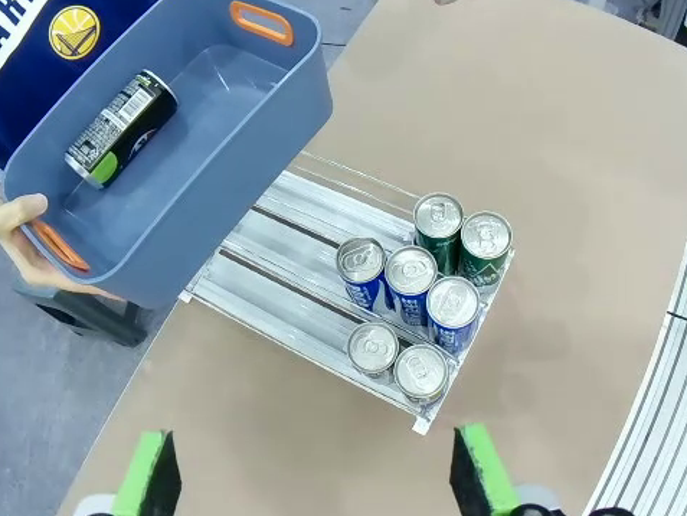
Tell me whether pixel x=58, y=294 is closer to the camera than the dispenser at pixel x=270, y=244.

no

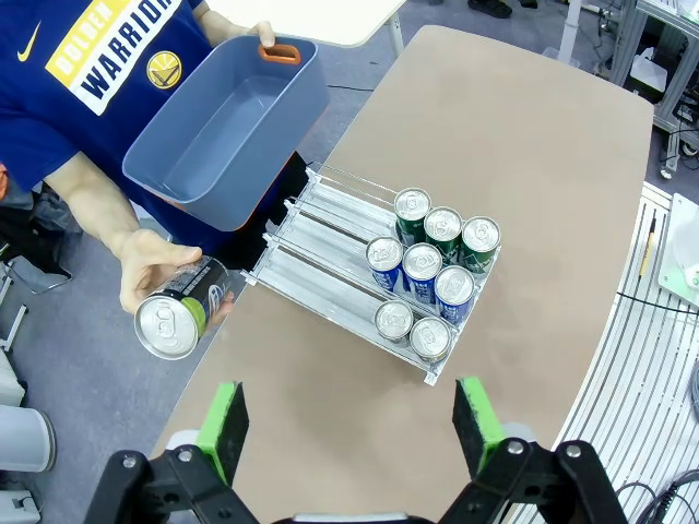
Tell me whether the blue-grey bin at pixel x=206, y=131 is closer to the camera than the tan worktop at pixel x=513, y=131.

yes

